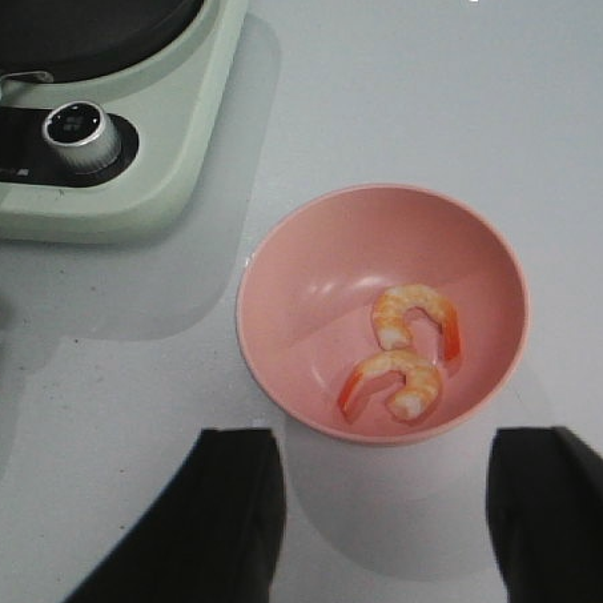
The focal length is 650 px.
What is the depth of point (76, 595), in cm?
7.5
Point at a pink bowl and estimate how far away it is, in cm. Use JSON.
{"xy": [361, 240], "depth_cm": 34.8}
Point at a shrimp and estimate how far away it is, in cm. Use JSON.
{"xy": [410, 402], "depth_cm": 32.2}
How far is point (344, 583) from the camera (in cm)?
30.0
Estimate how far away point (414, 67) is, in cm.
46.0
